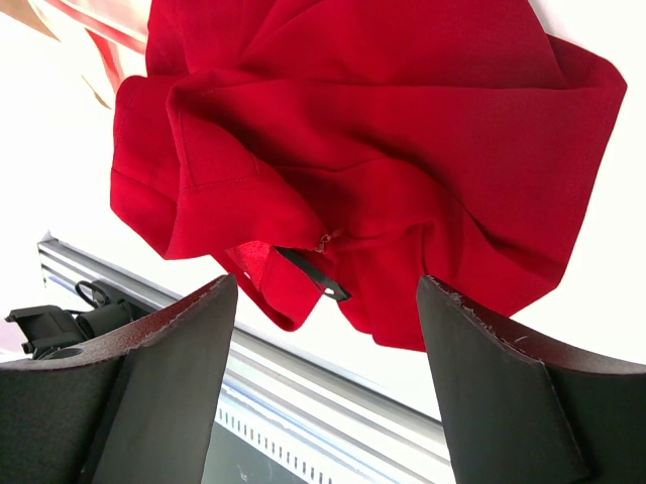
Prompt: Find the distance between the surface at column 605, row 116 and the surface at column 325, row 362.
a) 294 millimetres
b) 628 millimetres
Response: a)

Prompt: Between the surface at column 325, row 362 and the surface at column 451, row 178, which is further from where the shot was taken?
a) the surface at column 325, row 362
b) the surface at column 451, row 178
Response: a)

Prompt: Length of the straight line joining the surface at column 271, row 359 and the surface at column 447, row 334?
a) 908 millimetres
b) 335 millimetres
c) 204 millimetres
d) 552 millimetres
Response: b)

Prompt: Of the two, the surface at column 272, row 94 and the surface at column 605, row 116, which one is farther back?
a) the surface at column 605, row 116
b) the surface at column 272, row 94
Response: b)

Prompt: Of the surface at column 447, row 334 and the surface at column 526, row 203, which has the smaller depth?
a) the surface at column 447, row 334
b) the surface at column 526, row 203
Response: a)

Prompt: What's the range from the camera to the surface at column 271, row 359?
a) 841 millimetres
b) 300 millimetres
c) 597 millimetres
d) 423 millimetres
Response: d)

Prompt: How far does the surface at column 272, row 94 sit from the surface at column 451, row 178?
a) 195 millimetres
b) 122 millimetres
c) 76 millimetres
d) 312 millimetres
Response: b)

